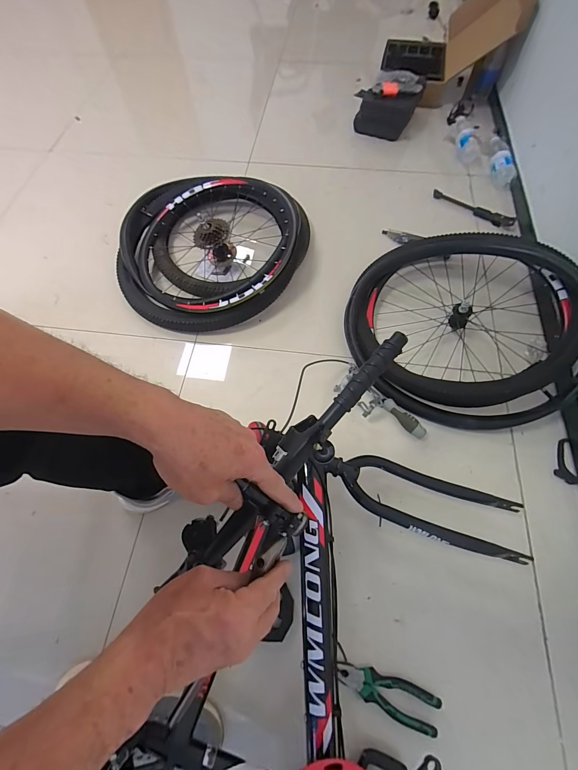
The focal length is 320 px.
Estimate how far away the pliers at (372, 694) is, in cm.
54.5
